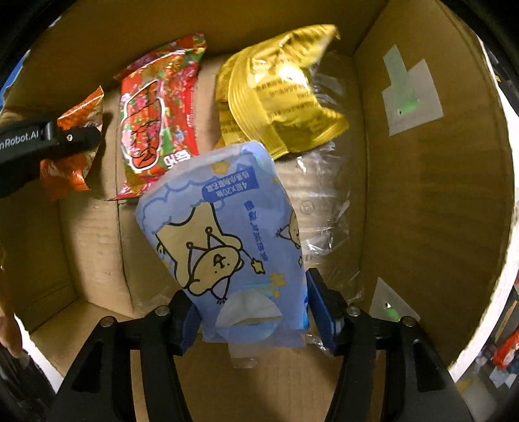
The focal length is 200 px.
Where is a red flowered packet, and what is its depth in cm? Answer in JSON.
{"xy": [156, 120], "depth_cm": 10.5}
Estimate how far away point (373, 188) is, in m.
0.113
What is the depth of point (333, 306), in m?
0.079
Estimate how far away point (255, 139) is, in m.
0.093
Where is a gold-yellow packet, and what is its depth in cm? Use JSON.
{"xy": [279, 94], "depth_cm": 7.8}
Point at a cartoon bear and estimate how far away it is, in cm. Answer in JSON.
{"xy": [227, 238], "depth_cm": 7.7}
